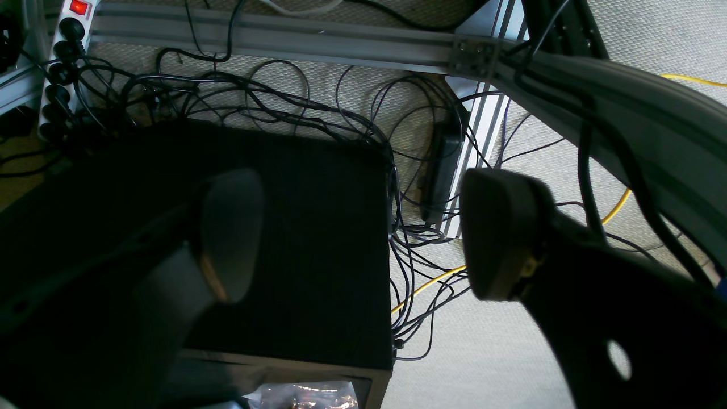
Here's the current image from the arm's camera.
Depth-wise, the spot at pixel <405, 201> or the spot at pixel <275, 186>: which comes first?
the spot at pixel <275, 186>
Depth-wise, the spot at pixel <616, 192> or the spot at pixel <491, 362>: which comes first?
the spot at pixel <616, 192>
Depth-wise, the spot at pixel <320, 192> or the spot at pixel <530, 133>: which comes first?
the spot at pixel <320, 192>
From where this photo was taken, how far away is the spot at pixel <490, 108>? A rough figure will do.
56 cm
